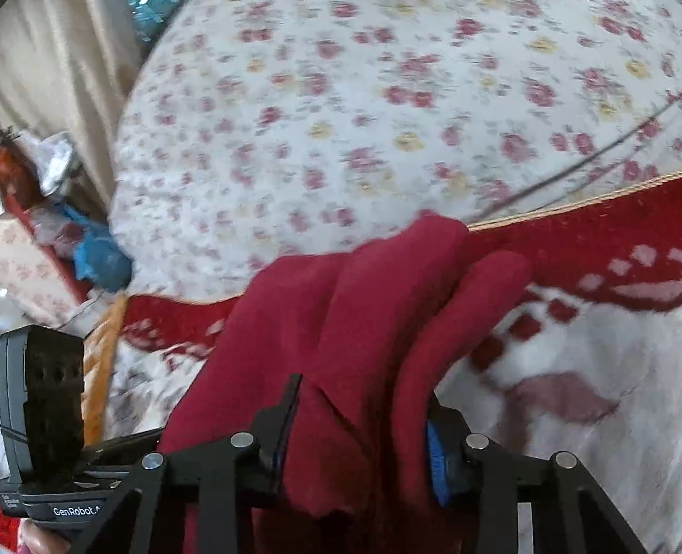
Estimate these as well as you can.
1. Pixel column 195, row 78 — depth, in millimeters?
about 373 mm
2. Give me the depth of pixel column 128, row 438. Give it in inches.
about 6.0 in
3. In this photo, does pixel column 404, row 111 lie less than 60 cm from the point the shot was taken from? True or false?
true
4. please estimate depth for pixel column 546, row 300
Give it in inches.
about 6.7 in
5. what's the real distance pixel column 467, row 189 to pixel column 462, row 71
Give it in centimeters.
about 12.2 cm
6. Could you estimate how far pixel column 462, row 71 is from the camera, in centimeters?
about 23.0 cm
